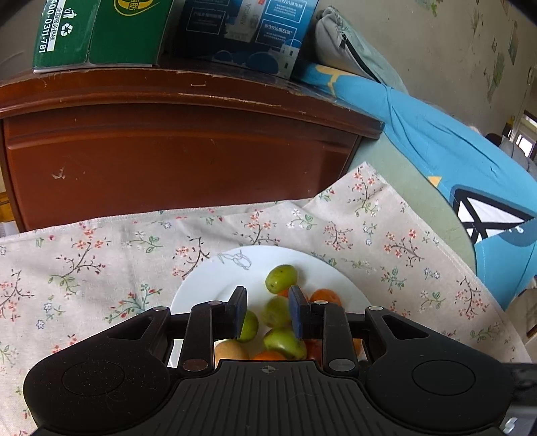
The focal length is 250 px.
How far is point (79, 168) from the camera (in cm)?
17.9
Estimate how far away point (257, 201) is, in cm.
33.0
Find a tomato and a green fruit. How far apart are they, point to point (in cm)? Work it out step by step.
Tomato: at (319, 294), depth ≈ 22.3 cm
Green fruit: at (282, 277), depth ≈ 22.5 cm
Gap across the image ≈ 3.8 cm
Depth gap = 22.5 - 22.3 = 0.2 cm
Distance = sqrt(gap across the image^2 + depth gap^2) = sqrt(3.8^2 + 0.2^2) = 3.8 cm
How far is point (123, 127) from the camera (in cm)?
17.9
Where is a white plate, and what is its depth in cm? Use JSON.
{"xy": [245, 267], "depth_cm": 24.4}
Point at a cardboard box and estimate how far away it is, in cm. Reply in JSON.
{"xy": [260, 35], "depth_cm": 34.5}
